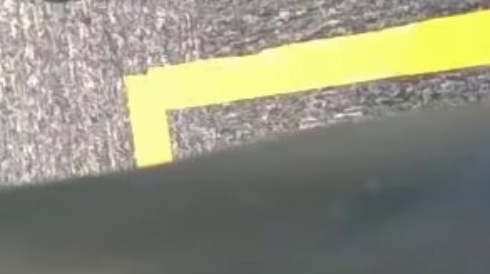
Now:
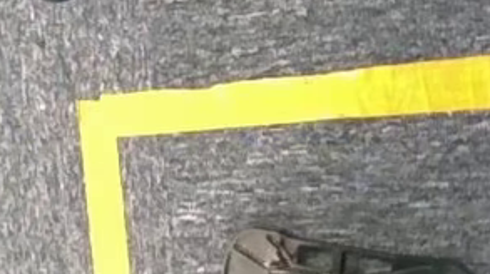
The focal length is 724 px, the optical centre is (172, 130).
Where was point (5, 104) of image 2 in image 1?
[54, 84]
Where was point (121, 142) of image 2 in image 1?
[170, 115]
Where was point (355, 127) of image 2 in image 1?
[412, 85]
